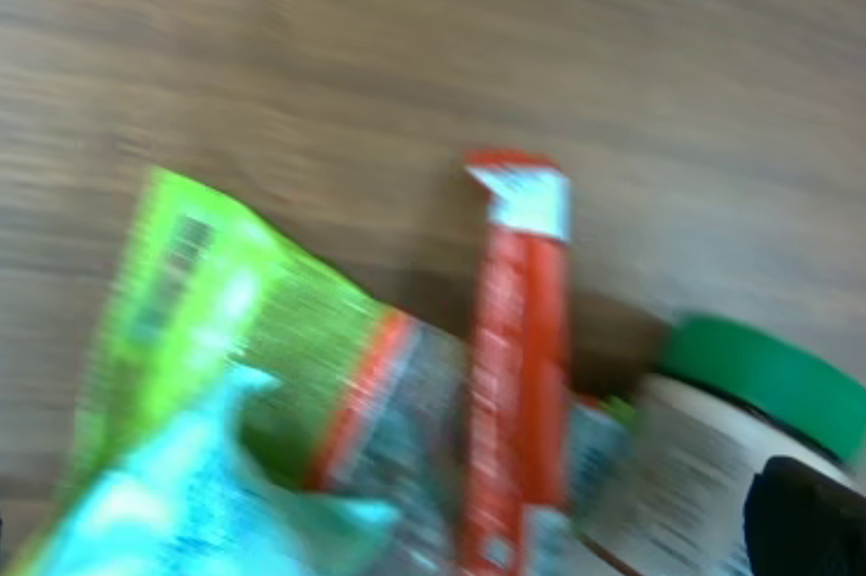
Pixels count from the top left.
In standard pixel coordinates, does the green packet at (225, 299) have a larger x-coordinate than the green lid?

no

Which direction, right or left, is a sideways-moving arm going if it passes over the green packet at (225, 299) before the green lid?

right

